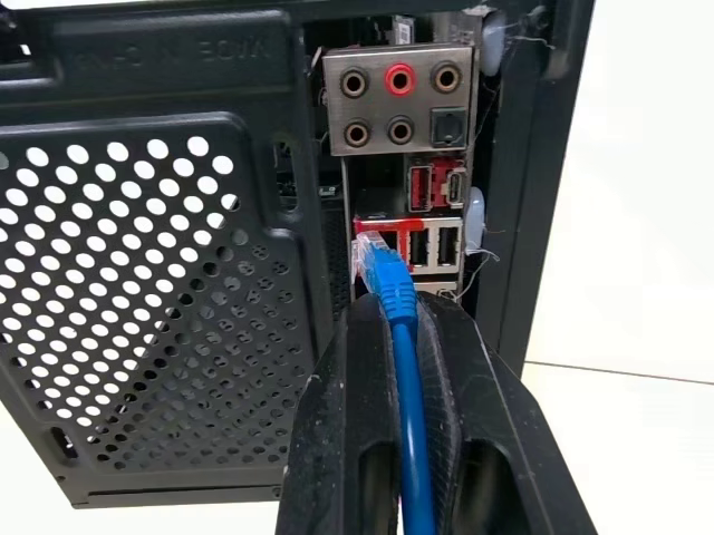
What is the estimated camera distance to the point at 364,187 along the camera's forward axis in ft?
0.43

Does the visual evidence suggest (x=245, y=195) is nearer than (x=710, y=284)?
Yes

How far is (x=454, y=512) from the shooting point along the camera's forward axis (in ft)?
0.20

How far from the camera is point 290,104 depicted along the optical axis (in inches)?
4.21

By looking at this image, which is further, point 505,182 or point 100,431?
point 100,431

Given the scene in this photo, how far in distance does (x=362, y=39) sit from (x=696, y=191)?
0.709 ft

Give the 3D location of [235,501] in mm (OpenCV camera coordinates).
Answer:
(-51, 104, 193)

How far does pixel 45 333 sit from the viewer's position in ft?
0.46

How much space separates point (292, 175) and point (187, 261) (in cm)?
4.1

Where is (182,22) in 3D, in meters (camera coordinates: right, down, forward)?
(-0.038, -0.054, 0.096)

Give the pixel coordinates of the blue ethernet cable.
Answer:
(404, 378)

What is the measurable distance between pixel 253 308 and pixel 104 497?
0.411 ft

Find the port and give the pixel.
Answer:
(389, 241)

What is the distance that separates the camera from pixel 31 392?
0.504ft

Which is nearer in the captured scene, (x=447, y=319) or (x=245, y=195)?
(x=447, y=319)

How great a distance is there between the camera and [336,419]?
60 millimetres

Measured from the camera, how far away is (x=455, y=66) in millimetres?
104

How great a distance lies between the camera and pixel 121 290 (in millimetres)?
134

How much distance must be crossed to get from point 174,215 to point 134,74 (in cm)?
3.7
